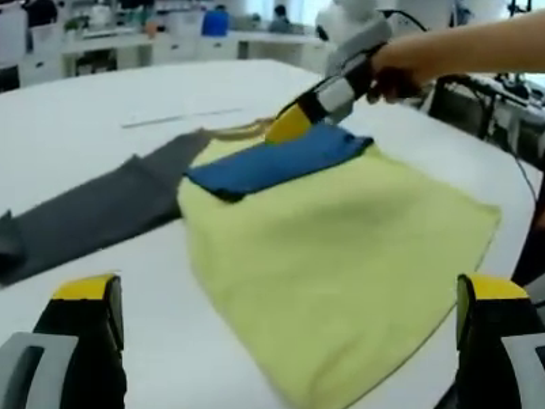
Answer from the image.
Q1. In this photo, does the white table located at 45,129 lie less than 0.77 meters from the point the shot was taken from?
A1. yes

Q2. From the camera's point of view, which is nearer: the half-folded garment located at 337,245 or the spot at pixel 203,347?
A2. the spot at pixel 203,347

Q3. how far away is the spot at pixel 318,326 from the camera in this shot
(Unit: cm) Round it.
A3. 20 centimeters

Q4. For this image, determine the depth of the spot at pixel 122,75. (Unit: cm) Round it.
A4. 82 centimeters

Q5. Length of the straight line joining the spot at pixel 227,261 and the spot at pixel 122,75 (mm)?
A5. 875 millimeters

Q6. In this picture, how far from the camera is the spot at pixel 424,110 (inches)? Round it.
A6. 78 inches

